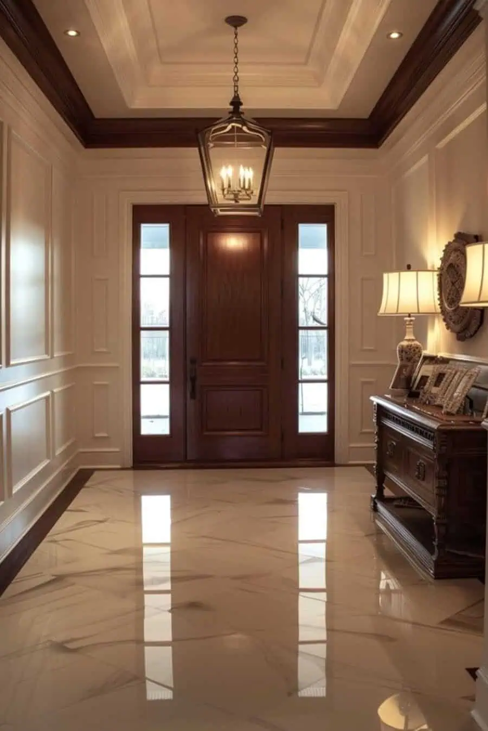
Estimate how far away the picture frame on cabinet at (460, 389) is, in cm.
367.2
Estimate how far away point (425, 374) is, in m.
4.570
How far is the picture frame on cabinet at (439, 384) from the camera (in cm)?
413.3
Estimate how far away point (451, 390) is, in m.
3.830
